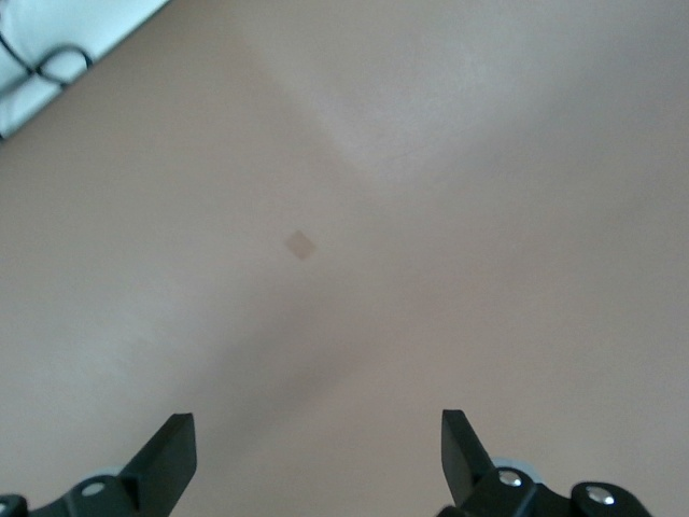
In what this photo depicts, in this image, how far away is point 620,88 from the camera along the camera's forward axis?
44.9 centimetres

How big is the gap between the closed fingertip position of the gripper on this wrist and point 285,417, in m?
0.358

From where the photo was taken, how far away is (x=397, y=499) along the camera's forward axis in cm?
51.3

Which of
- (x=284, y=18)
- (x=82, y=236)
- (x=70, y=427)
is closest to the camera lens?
(x=284, y=18)

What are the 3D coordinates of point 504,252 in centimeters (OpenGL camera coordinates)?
(17.8, 1.2, -47.5)

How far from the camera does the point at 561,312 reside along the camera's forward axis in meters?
0.486

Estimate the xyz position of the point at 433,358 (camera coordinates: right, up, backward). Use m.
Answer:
(0.100, -0.111, -0.490)

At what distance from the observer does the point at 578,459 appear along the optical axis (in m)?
0.511

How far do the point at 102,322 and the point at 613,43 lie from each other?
2.100ft

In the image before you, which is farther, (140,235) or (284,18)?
(140,235)

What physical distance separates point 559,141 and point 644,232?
14.6 centimetres

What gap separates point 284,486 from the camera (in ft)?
1.664

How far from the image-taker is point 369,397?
494 millimetres

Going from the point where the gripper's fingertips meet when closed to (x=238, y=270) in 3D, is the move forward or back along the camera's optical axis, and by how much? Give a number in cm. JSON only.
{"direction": "forward", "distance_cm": 30.5}

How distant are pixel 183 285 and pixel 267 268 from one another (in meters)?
0.097

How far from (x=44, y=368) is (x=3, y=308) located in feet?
0.267

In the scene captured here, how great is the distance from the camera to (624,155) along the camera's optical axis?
0.460m

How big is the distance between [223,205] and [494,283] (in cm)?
31.8

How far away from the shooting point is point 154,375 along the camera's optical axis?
48.4cm

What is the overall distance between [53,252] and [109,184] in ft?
0.331

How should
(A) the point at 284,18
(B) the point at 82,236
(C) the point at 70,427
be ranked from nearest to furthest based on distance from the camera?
(A) the point at 284,18 < (B) the point at 82,236 < (C) the point at 70,427

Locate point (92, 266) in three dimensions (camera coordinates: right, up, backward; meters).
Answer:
(-0.286, -0.004, -0.464)

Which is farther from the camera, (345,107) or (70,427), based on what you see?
(70,427)

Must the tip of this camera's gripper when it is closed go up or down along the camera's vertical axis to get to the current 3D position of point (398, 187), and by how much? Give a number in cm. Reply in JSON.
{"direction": "up", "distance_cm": 14.5}

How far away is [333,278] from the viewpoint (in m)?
0.473

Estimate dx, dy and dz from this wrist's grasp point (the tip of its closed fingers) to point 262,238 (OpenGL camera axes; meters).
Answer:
(-0.085, 0.090, -0.299)

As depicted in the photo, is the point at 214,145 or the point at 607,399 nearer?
the point at 214,145
